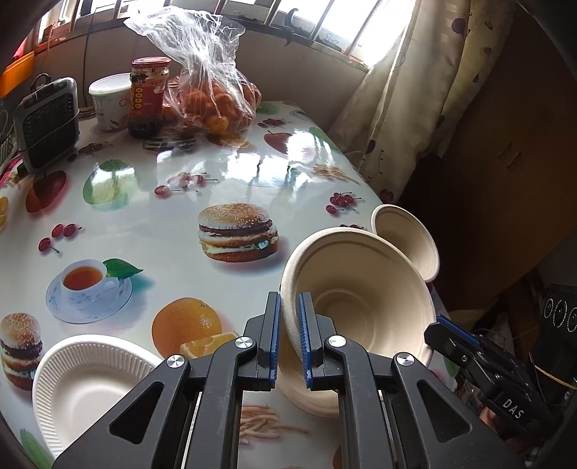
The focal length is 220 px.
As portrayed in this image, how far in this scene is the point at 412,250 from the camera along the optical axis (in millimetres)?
319

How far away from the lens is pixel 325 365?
7.2 cm

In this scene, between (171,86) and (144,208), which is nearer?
(144,208)

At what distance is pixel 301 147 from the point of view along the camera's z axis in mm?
419

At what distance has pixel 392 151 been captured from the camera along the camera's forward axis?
504mm

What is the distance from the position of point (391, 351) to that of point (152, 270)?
0.228 m

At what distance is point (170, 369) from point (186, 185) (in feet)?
0.822

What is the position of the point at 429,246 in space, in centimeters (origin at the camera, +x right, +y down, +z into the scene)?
(22.5, 0.7, 29.8)

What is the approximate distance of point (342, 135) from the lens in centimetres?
69.1

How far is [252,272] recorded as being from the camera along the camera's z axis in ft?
0.750

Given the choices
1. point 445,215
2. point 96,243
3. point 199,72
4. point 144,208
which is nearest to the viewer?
point 96,243

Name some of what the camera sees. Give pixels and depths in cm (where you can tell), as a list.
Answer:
- white ridged paper plate (87, 386)
- white tub (109, 101)
- red-lidded jar (149, 97): 23.6 cm
- table (224, 172): 30.2 cm

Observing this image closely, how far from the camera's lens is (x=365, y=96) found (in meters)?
0.564

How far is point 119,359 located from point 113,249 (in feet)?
0.386

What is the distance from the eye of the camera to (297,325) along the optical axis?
116 millimetres

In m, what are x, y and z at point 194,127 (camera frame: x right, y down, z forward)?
(-0.157, -0.195, 0.319)

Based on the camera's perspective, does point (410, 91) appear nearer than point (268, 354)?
No

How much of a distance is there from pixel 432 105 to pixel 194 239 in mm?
610
